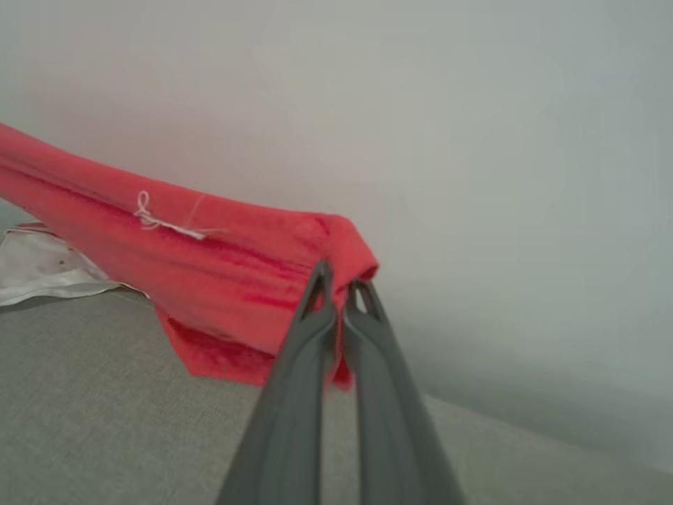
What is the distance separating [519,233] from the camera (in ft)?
0.819

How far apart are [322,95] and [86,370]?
0.811 feet

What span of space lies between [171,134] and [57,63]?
4.13 inches

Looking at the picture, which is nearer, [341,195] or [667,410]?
[341,195]

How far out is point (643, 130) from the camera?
7.28 inches

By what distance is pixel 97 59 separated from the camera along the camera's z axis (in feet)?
0.811

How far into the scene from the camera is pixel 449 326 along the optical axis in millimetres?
336

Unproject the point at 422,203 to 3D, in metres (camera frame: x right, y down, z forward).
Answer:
(0.064, -0.037, 0.255)

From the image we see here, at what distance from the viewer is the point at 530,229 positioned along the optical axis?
245 mm

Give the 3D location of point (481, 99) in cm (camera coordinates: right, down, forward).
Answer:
(8.5, -8.9, 19.9)

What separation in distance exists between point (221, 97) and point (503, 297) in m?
0.275

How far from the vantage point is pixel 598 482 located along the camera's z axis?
22.8 cm

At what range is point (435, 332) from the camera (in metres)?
0.347

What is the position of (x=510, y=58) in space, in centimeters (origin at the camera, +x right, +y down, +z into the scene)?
(9.3, -10.4, 18.1)

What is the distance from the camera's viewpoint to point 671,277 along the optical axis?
0.785 ft

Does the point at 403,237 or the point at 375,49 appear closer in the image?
the point at 375,49

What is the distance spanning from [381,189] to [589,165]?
0.132 meters

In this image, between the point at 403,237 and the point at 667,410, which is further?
the point at 667,410

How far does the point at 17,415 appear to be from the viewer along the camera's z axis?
20.2 cm

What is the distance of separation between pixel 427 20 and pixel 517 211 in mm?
137

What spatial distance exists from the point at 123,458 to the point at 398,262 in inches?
9.23

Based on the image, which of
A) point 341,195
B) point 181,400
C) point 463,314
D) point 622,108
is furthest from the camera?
point 463,314

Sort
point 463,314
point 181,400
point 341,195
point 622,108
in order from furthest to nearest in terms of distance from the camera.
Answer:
point 463,314
point 341,195
point 181,400
point 622,108
